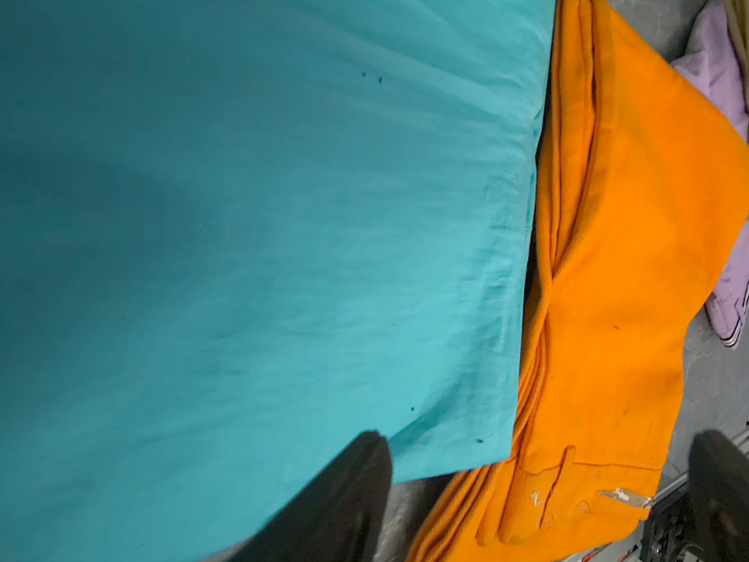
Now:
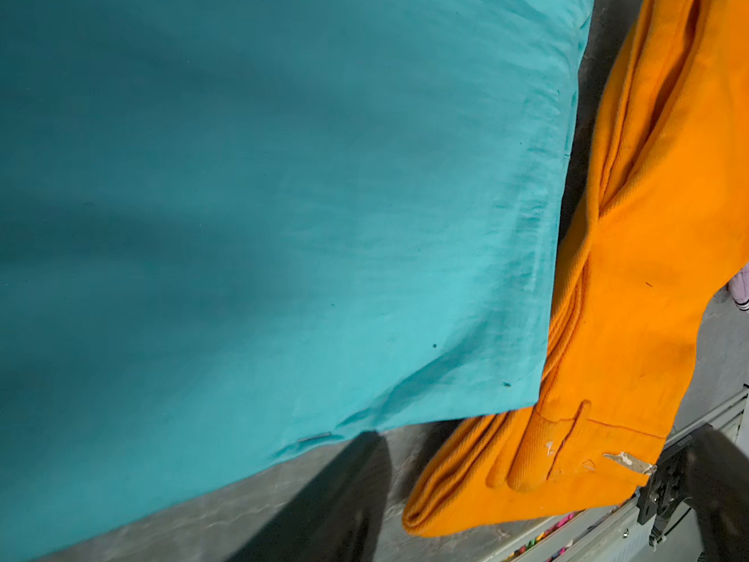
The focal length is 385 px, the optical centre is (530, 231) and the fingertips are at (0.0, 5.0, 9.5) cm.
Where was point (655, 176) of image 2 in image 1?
[594, 230]
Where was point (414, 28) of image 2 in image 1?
[384, 145]
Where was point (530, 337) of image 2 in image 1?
[500, 395]
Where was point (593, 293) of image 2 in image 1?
[557, 348]
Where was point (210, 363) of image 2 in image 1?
[211, 440]
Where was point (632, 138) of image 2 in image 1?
[571, 202]
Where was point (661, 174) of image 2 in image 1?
[601, 227]
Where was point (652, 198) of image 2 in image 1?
[601, 249]
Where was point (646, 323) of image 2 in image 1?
[622, 362]
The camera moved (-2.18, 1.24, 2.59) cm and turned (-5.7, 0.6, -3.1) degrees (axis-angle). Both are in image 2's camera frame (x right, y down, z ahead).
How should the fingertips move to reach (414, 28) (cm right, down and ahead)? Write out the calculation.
In image 1: (384, 145)
Lens distortion: small
With the camera's turn undone = (384, 145) rotated by (5.7, -0.6, 3.1) degrees = (381, 95)
Parallax in y = 95 − 28 = 67 px
Pixels from centre = 95 − 231 = -136 px
Depth = (focal length × move down − pixels from centre × move ahead) ÷ parallax = (385 × 1.24 − (-136) × 2.59) ÷ 67 = (477.4 − (-352.24)) ÷ 67 = 829.64 ÷ 67 = 12.4 cm
Right of the camera ≈ -3.7 cm
Down from the camera ≈ -6.2 cm
From the fingertips = (right, down, depth) − fingertips = (-3.7, -6.2, 12.4) − (0.0, 5.0, 9.5) = (-3.7, -11.2, 2.9) cm
Between the fingers? no
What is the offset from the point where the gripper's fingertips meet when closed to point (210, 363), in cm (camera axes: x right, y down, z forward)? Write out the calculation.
In image 1: (211, 440)
Lens distortion: small, but non-square pixels can throw off triangulation
Depth ≈ 11.5 cm
Right of the camera ≈ -9.6 cm
Down from the camera ≈ 3.7 cm
From the fingertips = (right, down, depth) − fingertips = (-9.6, 3.7, 11.5) − (0.0, 5.0, 9.5) = (-9.6, -1.3, 2.0) cm
Between the fingers? no
